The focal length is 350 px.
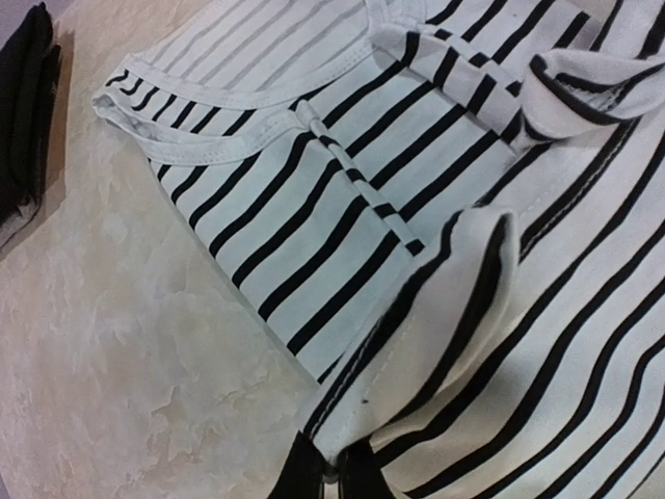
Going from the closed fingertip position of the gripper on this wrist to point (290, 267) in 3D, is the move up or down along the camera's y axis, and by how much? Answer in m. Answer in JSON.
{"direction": "up", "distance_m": 0.043}

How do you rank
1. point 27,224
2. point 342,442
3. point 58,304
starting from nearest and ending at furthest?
point 342,442
point 58,304
point 27,224

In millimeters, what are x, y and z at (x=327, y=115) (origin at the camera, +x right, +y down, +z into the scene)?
(-1, -59, 156)

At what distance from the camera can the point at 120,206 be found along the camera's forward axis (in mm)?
184

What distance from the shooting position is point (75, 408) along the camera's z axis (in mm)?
176

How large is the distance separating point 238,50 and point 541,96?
16.5 cm

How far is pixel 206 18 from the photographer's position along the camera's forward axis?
19.2 cm

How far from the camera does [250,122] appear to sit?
167mm

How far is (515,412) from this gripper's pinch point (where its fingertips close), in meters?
0.063

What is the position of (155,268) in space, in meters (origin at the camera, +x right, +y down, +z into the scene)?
(-0.092, 0.013, 0.170)

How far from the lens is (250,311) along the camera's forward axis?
0.152 meters

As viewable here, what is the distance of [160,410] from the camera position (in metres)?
0.158

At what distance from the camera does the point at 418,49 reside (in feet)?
0.439

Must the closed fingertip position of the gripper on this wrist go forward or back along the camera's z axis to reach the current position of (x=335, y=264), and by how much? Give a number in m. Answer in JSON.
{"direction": "forward", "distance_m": 0.048}

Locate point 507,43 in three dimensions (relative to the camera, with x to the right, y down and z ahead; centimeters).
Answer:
(8.3, -9.3, 13.2)

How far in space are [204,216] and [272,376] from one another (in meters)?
0.081

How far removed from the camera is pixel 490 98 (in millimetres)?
125

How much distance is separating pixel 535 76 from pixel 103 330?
235mm

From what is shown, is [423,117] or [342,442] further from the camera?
[423,117]

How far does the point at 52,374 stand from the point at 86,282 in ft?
0.272

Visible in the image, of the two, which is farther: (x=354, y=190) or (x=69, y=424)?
(x=69, y=424)

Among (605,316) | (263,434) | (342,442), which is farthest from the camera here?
(263,434)

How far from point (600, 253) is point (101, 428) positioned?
0.271 metres

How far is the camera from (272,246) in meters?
0.150

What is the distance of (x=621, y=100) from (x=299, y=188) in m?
0.129

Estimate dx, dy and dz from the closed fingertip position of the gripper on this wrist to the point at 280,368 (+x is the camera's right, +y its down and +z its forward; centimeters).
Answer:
(-2.2, 0.1, 5.3)
